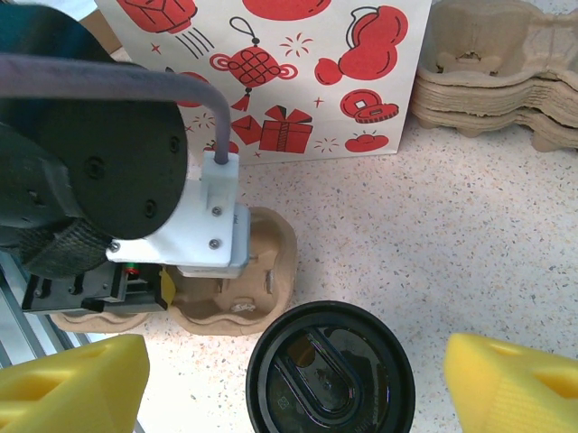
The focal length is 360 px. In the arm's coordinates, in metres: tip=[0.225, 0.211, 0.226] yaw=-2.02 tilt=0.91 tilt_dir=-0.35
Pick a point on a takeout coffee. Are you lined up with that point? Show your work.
Takeout coffee: at (330, 370)
Where the gripper would land if it went straight down: (318, 368)
Gap right in the picture: about 0.006 m
Gap up in the picture: about -0.001 m
Picture right, in the arm's axes = (cos(yaw), sin(yaw)) = (cos(-2.02), sin(-2.02)) = (-0.434, -0.901)
Picture up, in the arm's axes = (-sin(yaw), cos(yaw)) = (0.901, -0.434)
Move = gap right * picture right + gap up * picture up = 0.006 * (-0.434, -0.901) + (-0.001) * (0.901, -0.434) = (-0.004, -0.005) m
New position = tip + move = (0.225, 0.211) + (-0.004, -0.005) = (0.221, 0.206) m
Length of the move = sqrt((-0.004)^2 + (-0.005)^2) = 0.006 m
Lined up (within 0.02 m)? 0.006 < 0.02, so yes
